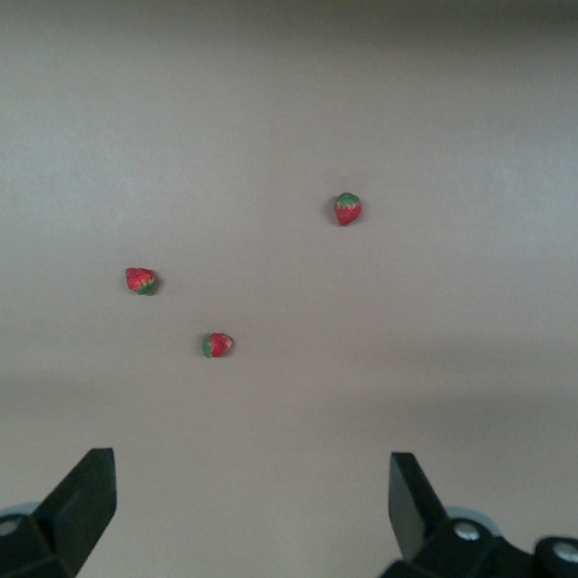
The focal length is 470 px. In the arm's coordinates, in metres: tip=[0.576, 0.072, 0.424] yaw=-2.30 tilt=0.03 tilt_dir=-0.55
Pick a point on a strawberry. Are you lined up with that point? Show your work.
Strawberry: pixel (347, 204)
Going straight down, the gripper lands at: (277, 309)
Gap right in the image ≈ 0.086 m
Gap up in the image ≈ 0.128 m
Image right, in the arm's axes = (cos(yaw), sin(yaw)) = (cos(-2.30), sin(-2.30)) = (-0.666, -0.746)
Image up, in the arm's axes = (-sin(yaw), cos(yaw)) = (0.746, -0.666)
Move = gap right × image right + gap up × image up = 0.086 × (-0.666, -0.746) + 0.128 × (0.746, -0.666) = (0.038, -0.149) m
Target = tip + move = (0.576, 0.072) + (0.038, -0.149) = (0.614, -0.077) m
Distance to move = √(0.038² + (-0.149)²) = 0.154 m
Lined up (within 0.02 m)? 0.154 ≥ 0.02, so no
